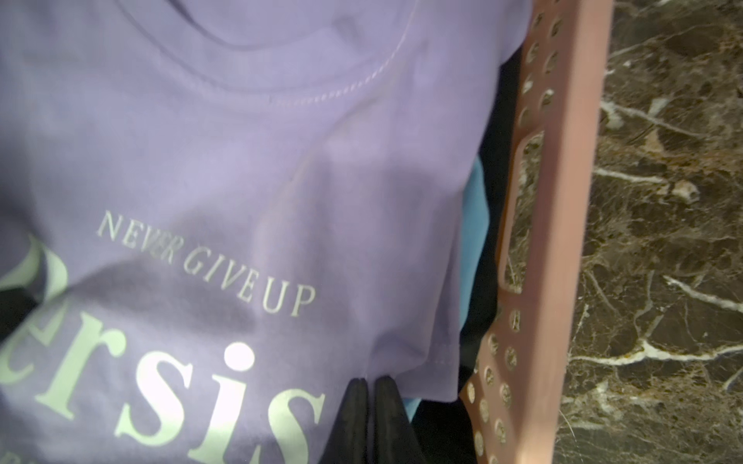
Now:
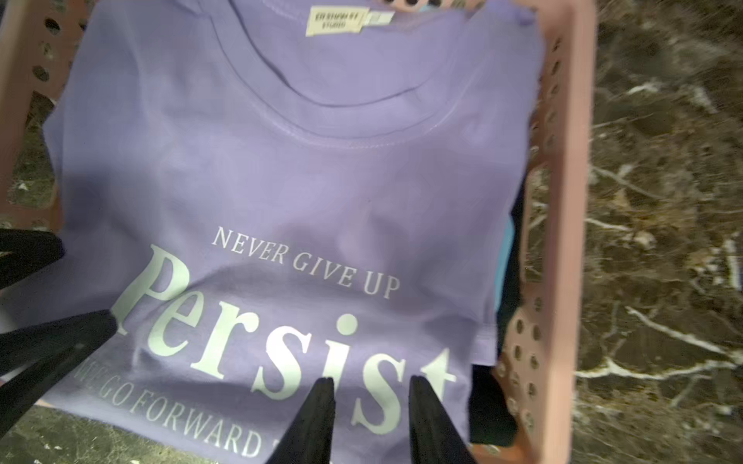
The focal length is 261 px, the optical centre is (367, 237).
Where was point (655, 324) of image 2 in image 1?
[701, 294]
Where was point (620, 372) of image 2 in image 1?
[659, 356]
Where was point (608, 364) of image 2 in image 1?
[644, 347]
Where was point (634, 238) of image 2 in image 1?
[672, 191]
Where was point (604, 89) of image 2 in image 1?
[627, 2]
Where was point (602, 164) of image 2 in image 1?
[627, 101]
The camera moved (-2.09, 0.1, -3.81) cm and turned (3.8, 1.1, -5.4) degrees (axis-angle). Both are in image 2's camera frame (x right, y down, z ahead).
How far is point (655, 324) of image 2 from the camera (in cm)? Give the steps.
Same point in image 1: (701, 294)
Lens distortion: small
Corrected for the turn = (701, 294) rotated by (-3.8, -1.1, 5.4) degrees = (687, 342)
Parallax in x = 687 − 655 = 32 px
Pixels from centre = 687 − 367 = 320 px
Depth = (focal length × move right − pixels from centre × move ahead) / parallax = (261 × (-2.09) − 320 × (-3.81)) / 32 = (-545.49 − (-1219.2)) / 32 = 673.71 / 32 = 21.1 cm
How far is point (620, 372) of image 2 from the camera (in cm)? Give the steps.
Same point in image 1: (659, 356)
Lens distortion: small, but non-square pixels can throw off triangulation
Depth by eye ≈ 20.7 cm
